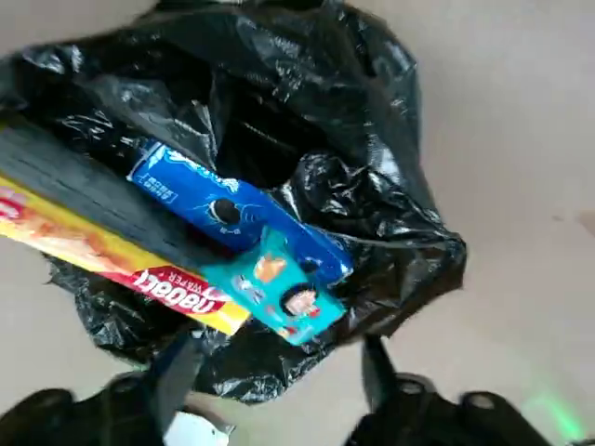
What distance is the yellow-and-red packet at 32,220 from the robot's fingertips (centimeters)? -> 14.9 cm.
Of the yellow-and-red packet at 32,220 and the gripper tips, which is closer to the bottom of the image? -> The gripper tips.
